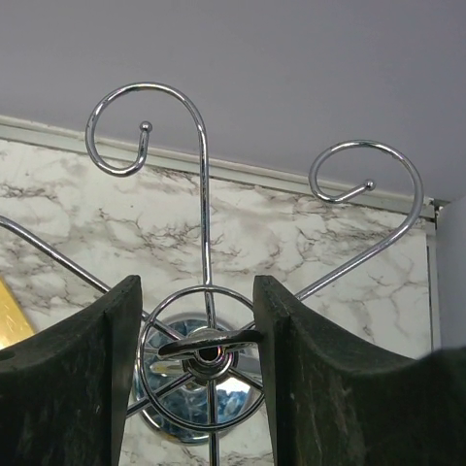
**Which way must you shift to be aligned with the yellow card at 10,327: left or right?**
Easy: left.

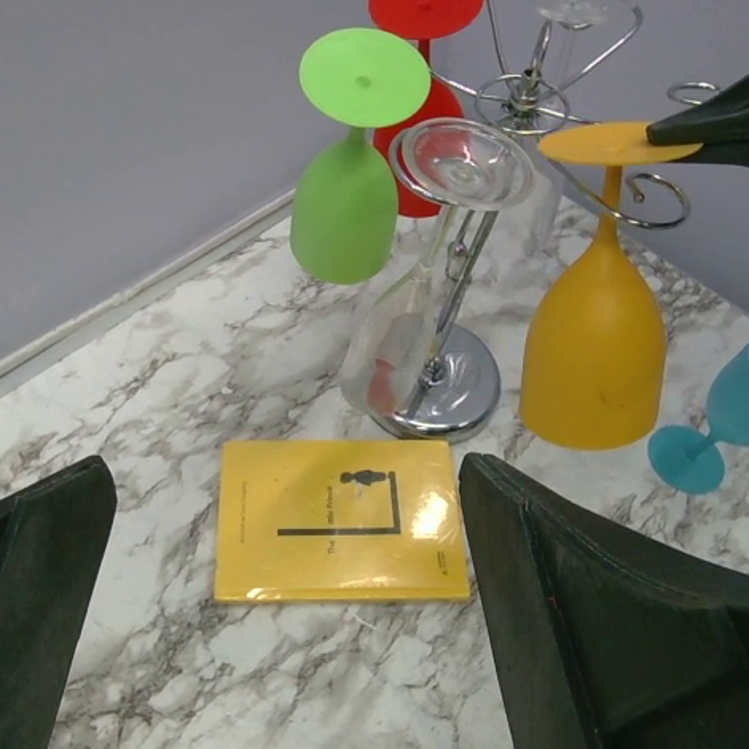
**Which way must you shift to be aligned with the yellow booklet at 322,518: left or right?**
Easy: right.

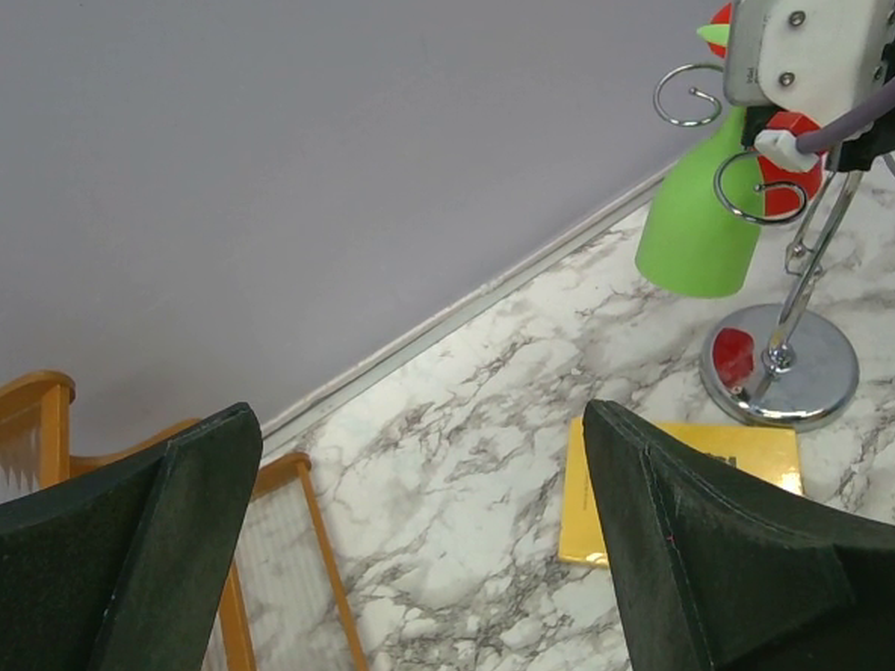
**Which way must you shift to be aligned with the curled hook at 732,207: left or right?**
Easy: right.

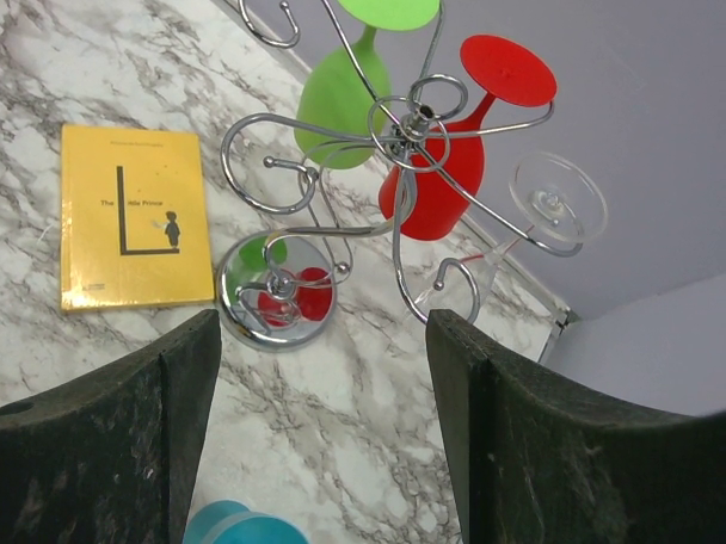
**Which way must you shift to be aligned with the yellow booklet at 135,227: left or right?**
Easy: left.

